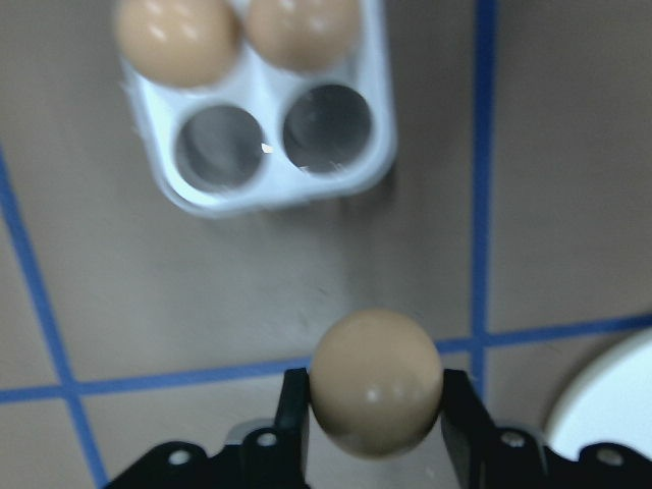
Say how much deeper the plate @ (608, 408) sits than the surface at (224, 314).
4.2 centimetres
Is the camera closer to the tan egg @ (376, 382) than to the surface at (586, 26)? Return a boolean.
true
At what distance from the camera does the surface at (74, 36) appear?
21.0 centimetres
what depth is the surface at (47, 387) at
27.4 centimetres
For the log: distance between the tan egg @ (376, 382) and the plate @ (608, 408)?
25.6 centimetres
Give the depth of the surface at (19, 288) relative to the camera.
25.1 centimetres
